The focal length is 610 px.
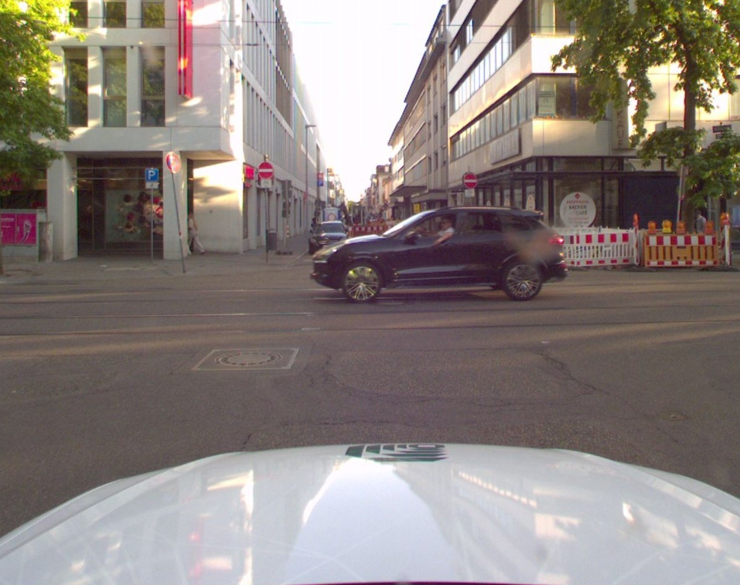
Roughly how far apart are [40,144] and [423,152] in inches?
1694

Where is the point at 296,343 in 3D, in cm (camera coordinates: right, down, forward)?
(-88, 59, 751)

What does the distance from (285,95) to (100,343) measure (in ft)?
121

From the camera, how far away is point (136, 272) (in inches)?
717

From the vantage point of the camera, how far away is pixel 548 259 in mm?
11242

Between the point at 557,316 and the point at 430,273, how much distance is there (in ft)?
8.33

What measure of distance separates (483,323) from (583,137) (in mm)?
15690

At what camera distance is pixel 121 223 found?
82.0 ft

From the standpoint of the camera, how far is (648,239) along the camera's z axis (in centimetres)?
1693

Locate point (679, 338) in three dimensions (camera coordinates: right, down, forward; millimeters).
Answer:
(3766, 529, 7403)

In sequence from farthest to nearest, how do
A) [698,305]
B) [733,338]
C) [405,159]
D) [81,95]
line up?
[405,159] > [81,95] > [698,305] > [733,338]

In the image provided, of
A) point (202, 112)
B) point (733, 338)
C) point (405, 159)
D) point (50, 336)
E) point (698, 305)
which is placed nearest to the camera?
point (733, 338)

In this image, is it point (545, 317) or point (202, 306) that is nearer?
point (545, 317)

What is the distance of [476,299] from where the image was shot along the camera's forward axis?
10899mm

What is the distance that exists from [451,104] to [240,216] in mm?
20781

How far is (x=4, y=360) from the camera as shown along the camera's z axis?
22.2 ft

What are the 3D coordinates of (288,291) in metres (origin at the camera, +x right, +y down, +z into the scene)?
(-1.64, -0.04, 12.46)

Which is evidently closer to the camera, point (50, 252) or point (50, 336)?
point (50, 336)

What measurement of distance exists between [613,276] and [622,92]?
6.22 meters

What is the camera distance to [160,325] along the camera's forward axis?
9.04 m

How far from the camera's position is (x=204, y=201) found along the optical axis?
2480cm

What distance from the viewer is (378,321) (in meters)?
8.99

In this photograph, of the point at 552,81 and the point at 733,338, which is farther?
the point at 552,81
